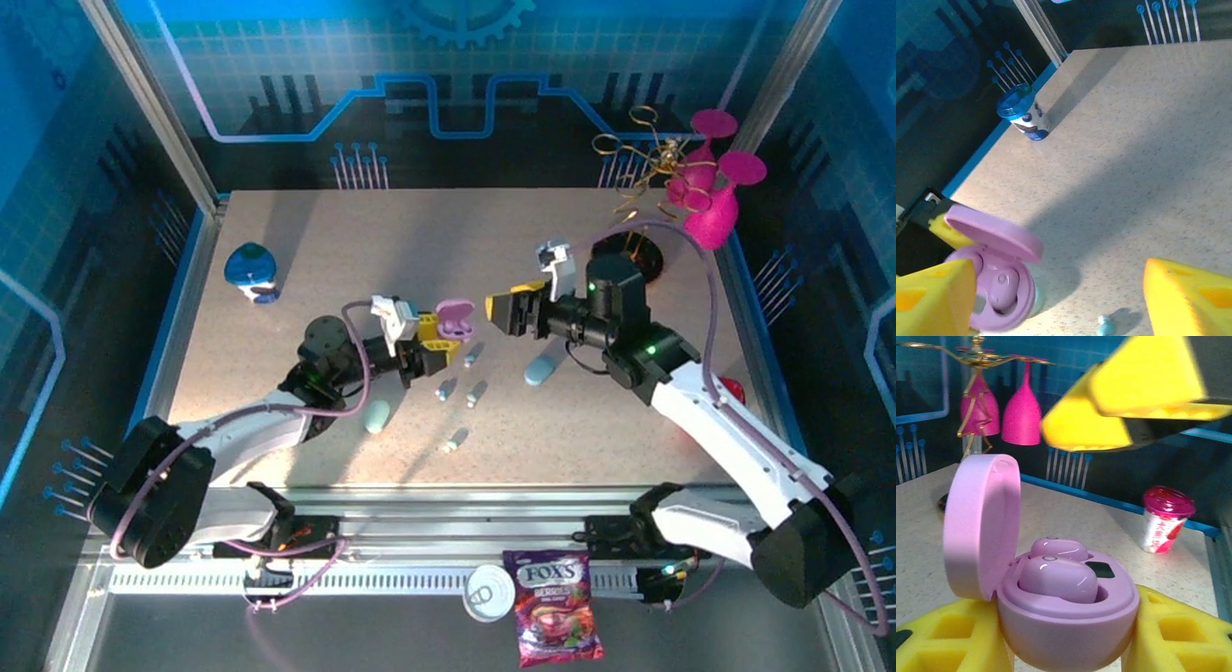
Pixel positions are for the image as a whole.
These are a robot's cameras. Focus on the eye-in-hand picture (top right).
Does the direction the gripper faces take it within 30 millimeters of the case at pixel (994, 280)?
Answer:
No.
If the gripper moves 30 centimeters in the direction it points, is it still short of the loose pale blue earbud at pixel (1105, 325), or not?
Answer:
No.
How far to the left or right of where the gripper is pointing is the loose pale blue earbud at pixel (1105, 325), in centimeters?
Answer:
Right by 5.7 centimeters.
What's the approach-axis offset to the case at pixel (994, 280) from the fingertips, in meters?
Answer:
Roughly 0.038 meters.
